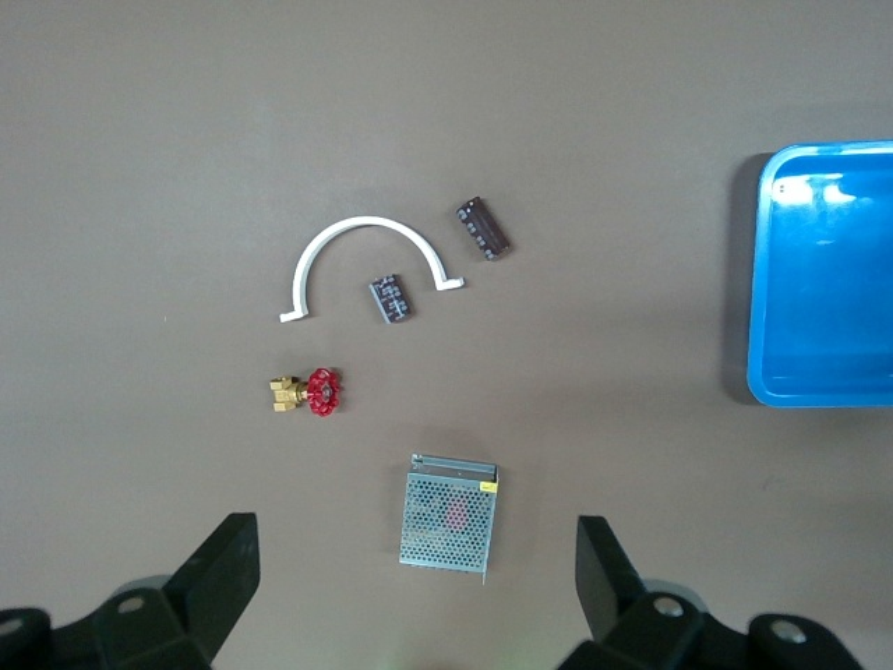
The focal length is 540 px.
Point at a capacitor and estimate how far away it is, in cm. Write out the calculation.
Position in the image: (482, 228)
Edge pixels: (466, 203), (502, 256)
Size in pixels = sqrt((502 - 466)^2 + (256 - 203)^2) = 64 px
Physical size: about 6.5 cm
Distance = focal length * physical size / size in pixels = 540 * 6.5 / 64 = 54.8 cm
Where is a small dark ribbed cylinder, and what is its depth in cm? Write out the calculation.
Position in the image: (392, 299)
Edge pixels: (382, 278), (399, 321)
Size in pixels = sqrt((399 - 382)^2 + (321 - 278)^2) = 46 px
Physical size: about 4.8 cm
Distance = focal length * physical size / size in pixels = 540 * 4.8 / 46 = 56.3 cm
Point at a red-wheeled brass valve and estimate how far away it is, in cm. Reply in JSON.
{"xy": [310, 392], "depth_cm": 57.4}
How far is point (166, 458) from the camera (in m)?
0.64
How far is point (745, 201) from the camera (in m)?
0.56
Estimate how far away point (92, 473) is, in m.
0.65
